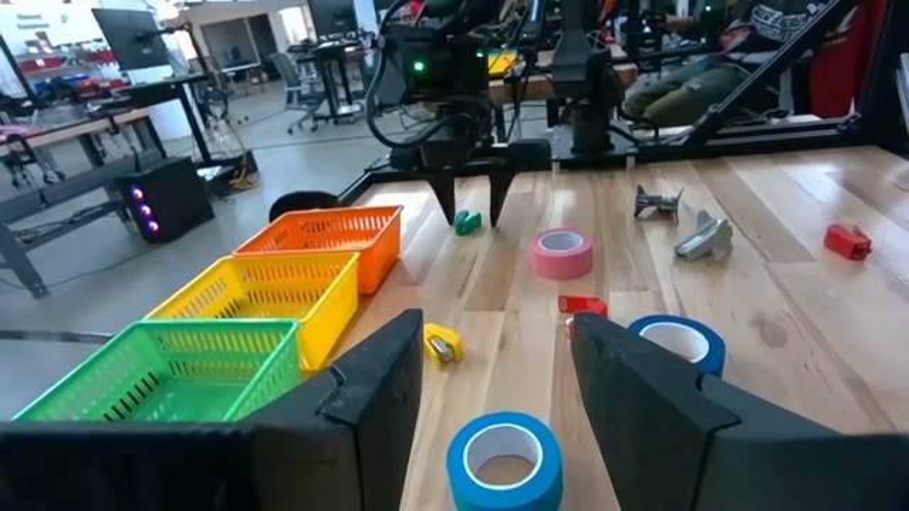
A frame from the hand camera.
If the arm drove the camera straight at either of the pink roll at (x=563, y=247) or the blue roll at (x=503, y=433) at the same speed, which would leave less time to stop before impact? the blue roll
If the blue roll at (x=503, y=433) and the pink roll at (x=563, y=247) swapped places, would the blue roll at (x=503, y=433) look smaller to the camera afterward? yes
